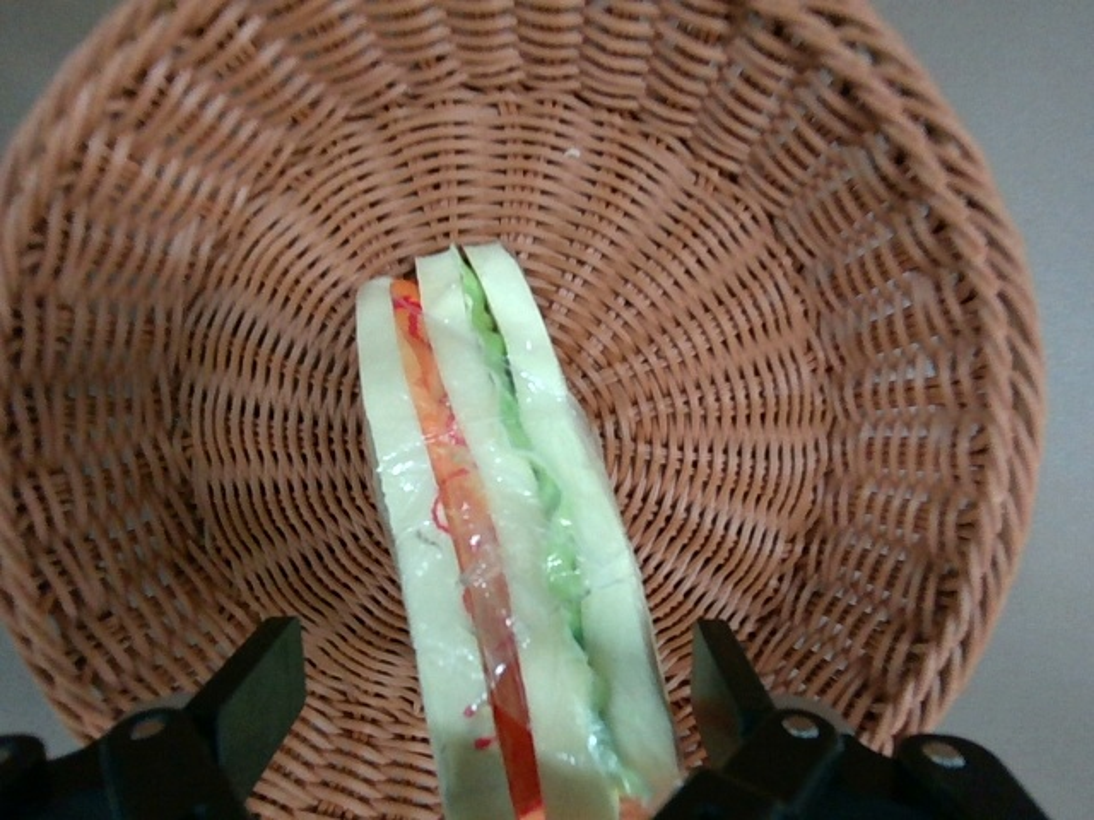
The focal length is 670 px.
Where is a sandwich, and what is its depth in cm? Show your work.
Position in the image: (505, 581)
Edges: (399, 565), (619, 516)
Size in pixels = sqrt((619 - 399)**2 + (565 - 516)**2) = 225 px
Physical size ~ 5.0 cm
Distance = focal length * physical size / size in pixels = 670 * 5.0 / 225 = 14.9 cm
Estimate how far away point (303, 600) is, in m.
0.23
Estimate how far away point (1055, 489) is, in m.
0.24
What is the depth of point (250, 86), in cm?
18.1
